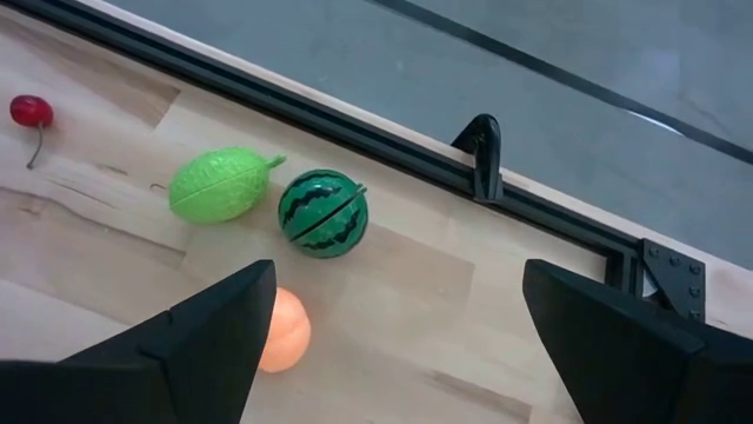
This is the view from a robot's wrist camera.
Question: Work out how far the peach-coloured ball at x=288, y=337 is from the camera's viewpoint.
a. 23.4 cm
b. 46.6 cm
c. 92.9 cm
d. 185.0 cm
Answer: a. 23.4 cm

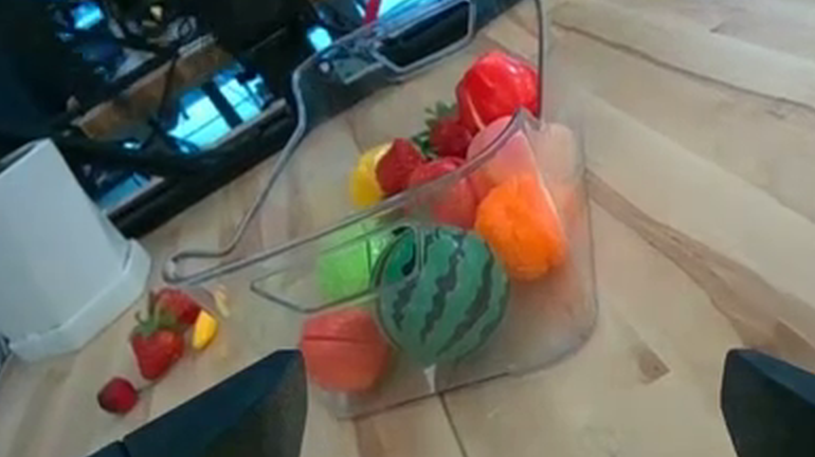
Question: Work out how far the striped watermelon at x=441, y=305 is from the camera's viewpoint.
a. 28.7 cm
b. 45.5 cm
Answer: a. 28.7 cm

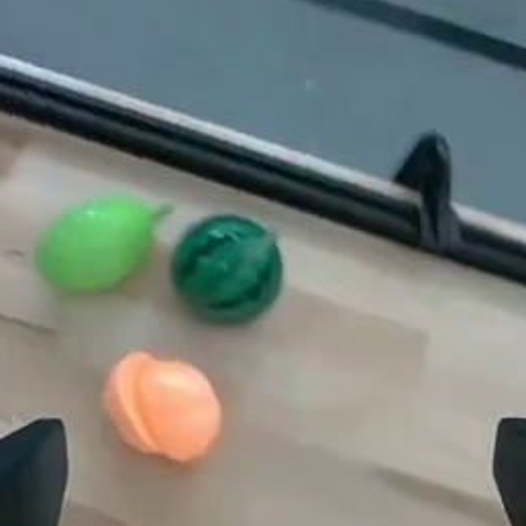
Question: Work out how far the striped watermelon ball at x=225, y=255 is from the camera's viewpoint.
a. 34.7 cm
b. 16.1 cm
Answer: a. 34.7 cm

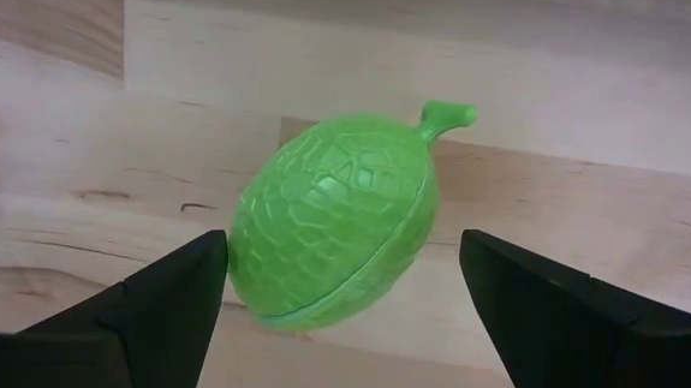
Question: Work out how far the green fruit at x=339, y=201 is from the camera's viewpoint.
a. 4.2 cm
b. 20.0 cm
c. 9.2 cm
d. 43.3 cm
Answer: c. 9.2 cm

